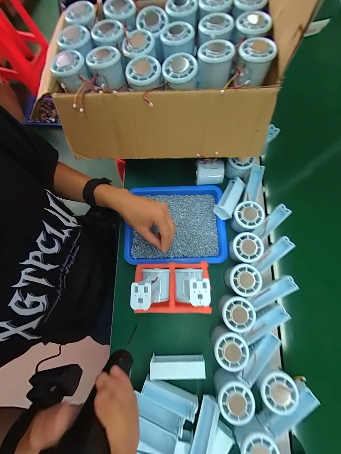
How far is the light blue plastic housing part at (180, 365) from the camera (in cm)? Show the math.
Edges: (149, 367), (205, 368)
True size ≈ 10.4 cm
Apparent size = √((205 - 149)² + (368 - 367)²) = 56 px
Focal length ≈ 180 px
Distance = focal length · true size / apparent size = 180 · 10.4 / 56 = 33.4 cm
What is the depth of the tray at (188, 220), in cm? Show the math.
Edges: (124, 225), (225, 225)
True size ≈ 22.5 cm
Apparent size = 225 - 124 = 101 px
Distance = focal length · true size / apparent size = 180 · 22.5 / 101 = 40.1 cm
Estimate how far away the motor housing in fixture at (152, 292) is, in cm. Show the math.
Edges: (147, 268), (147, 310)
True size ≈ 6.7 cm
Apparent size = 310 - 268 = 42 px
Distance = focal length · true size / apparent size = 180 · 6.7 / 42 = 28.7 cm
